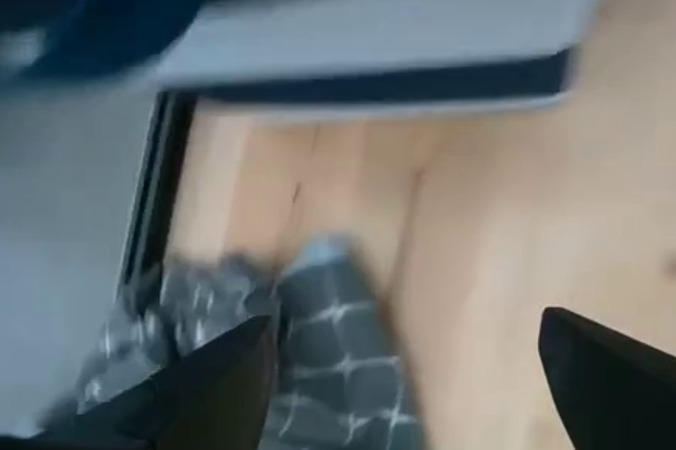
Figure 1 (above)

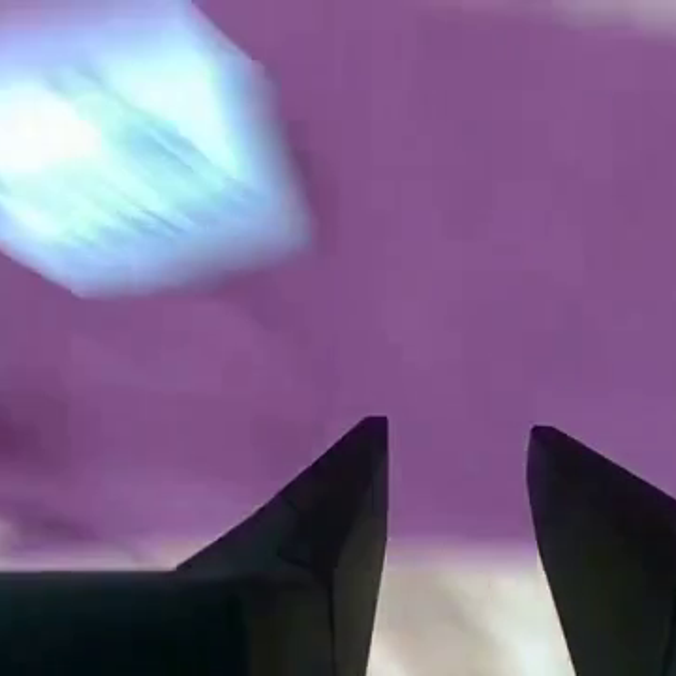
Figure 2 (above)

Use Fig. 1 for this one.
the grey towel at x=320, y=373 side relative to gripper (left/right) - Left.
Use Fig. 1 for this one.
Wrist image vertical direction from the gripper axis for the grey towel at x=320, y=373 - Down.
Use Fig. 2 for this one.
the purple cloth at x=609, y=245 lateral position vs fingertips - 1.4 inches right.
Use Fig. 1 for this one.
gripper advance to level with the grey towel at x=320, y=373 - 6.4 inches.
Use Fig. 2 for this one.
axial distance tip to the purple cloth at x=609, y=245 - 1.4 inches.
